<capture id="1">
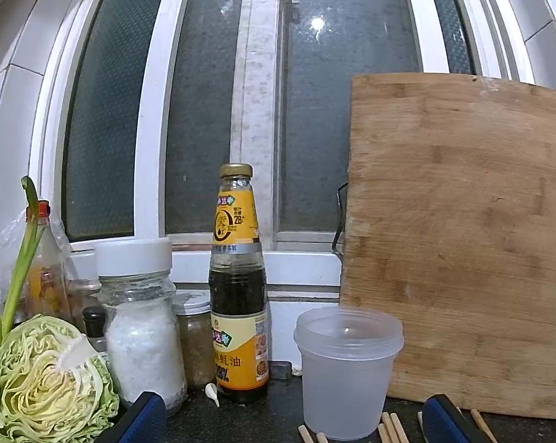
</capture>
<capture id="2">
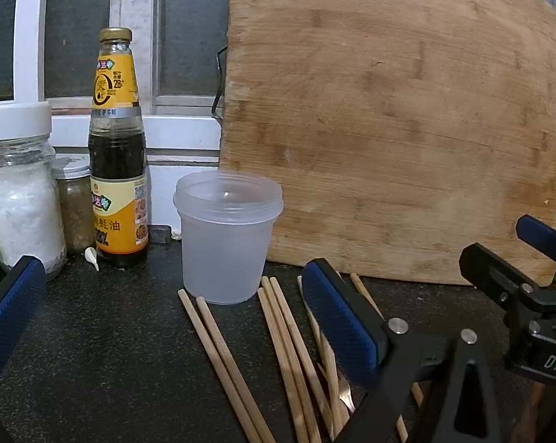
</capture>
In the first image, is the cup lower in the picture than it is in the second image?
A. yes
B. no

A.

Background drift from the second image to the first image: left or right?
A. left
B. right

B.

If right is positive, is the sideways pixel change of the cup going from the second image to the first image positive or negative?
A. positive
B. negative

A.

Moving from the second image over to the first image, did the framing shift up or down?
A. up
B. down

A.

